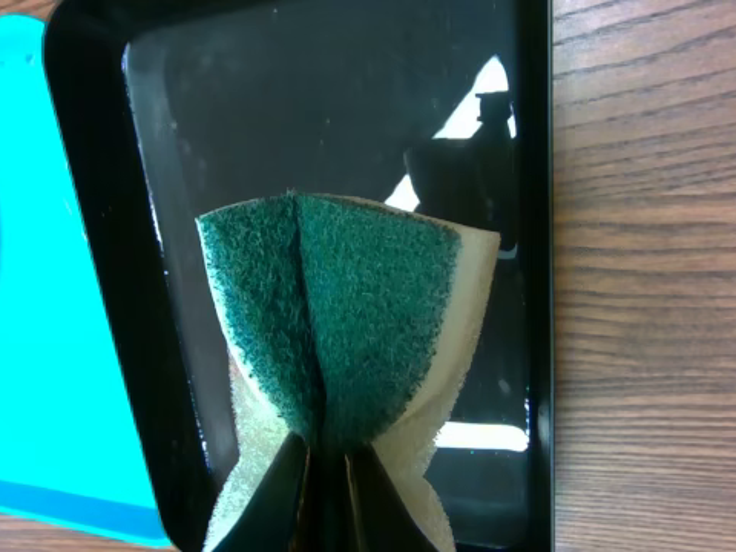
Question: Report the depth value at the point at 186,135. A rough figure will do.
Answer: 22 centimetres

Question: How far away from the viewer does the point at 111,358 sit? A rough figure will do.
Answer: 28 centimetres

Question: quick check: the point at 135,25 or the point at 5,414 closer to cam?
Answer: the point at 135,25

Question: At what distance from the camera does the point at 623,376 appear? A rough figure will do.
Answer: 21 centimetres

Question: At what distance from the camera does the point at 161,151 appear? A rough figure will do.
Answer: 23 centimetres

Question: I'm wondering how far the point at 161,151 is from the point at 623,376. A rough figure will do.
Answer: 22 centimetres

